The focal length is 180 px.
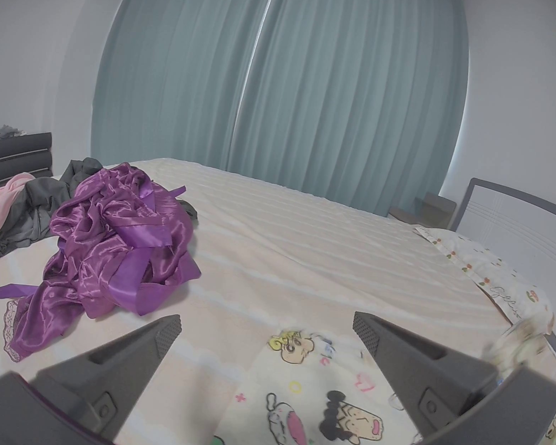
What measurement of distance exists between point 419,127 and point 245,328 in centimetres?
162.4

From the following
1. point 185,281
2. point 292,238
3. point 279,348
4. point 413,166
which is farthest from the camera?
point 413,166

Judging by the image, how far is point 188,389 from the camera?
10.4cm

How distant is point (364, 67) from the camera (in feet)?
3.161

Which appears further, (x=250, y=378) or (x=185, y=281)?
(x=185, y=281)

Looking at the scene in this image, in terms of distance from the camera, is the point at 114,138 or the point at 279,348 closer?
the point at 279,348

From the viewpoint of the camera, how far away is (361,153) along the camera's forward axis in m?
1.174

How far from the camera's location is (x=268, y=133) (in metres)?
1.188

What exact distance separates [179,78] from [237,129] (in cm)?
66.8

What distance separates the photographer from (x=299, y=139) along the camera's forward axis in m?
1.182

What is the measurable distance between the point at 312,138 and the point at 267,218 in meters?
0.909

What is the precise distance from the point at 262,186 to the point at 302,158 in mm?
503

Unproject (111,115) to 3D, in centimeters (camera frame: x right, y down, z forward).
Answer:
(-158.2, -105.3, 120.7)

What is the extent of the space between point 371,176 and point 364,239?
86.3 cm

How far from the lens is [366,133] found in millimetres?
1124

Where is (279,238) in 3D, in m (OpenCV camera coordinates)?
(0.004, 0.035, 0.402)

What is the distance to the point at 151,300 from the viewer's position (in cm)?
14.9

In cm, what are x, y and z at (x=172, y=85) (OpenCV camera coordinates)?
(-80.6, -108.3, 110.2)

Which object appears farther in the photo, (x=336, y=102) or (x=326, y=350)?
(x=336, y=102)

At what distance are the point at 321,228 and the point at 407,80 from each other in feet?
4.444

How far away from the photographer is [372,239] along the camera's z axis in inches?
22.34

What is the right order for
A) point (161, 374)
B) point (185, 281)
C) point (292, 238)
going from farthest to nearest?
point (292, 238)
point (185, 281)
point (161, 374)

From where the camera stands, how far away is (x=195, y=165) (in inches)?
39.00
